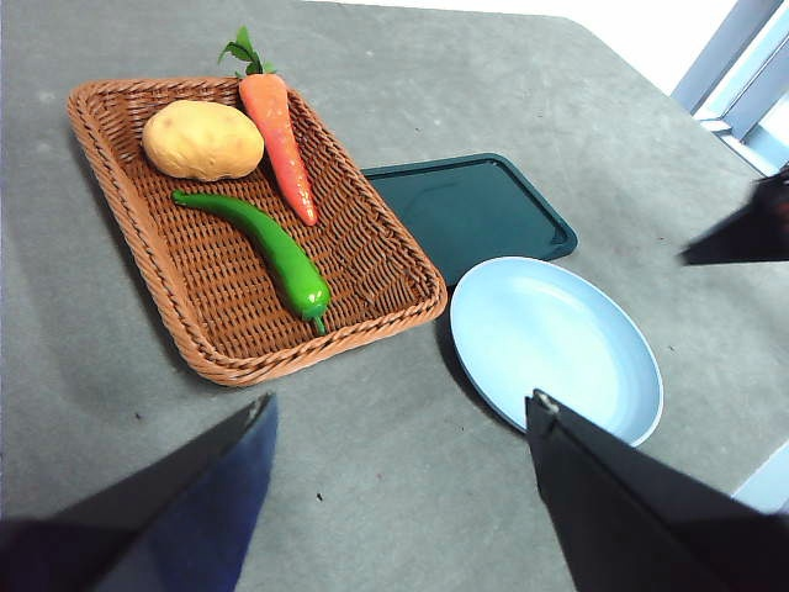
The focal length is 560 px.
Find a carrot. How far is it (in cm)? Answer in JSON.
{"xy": [284, 139], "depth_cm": 48.0}
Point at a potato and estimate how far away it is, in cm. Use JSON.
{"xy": [202, 139], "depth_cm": 44.3}
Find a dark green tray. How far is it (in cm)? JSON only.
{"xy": [469, 216], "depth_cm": 59.0}
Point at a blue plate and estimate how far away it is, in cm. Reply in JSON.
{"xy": [621, 357], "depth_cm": 52.4}
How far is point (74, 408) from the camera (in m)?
0.340
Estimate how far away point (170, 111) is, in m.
0.445
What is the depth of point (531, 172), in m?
0.697
